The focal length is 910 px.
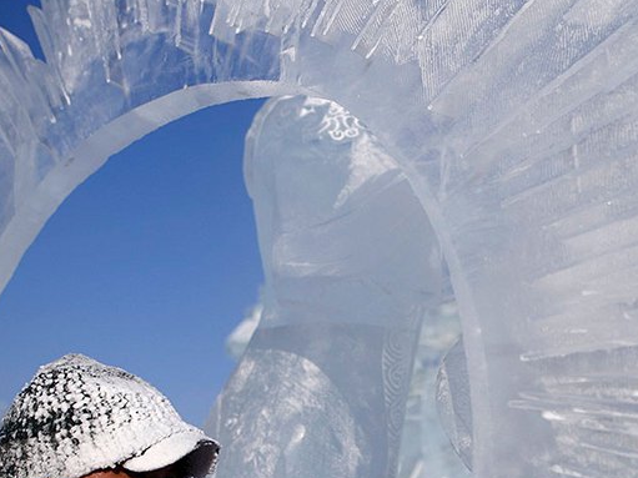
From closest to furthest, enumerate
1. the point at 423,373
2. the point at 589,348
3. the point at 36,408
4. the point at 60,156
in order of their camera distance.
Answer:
the point at 589,348
the point at 36,408
the point at 60,156
the point at 423,373

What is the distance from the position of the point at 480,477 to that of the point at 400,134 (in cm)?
51

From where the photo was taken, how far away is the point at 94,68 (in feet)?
6.59

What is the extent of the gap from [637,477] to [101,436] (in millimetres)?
851

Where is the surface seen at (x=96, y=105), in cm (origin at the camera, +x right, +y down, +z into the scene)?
(-45, -27, 199)

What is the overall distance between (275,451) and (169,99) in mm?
1057

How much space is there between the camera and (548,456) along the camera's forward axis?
3.59 ft

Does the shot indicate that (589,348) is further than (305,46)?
No

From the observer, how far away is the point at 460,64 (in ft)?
4.19

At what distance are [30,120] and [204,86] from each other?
1.72 feet

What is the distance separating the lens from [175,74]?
1847 millimetres

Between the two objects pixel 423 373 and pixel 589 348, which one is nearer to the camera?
pixel 589 348

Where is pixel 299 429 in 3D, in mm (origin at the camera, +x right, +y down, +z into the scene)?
(-53, 526, 2505)

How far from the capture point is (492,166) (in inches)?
48.1

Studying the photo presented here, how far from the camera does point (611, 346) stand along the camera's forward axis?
1087 mm

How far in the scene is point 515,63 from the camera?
124 cm

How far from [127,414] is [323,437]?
1070mm

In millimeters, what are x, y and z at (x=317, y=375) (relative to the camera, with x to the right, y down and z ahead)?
(-1, 386, 2583)

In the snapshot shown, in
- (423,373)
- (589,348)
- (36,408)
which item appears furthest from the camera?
(423,373)

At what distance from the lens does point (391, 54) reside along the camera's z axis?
4.46ft

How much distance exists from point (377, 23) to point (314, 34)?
0.14m

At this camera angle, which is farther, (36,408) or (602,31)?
(36,408)

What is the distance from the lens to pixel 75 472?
1.46m
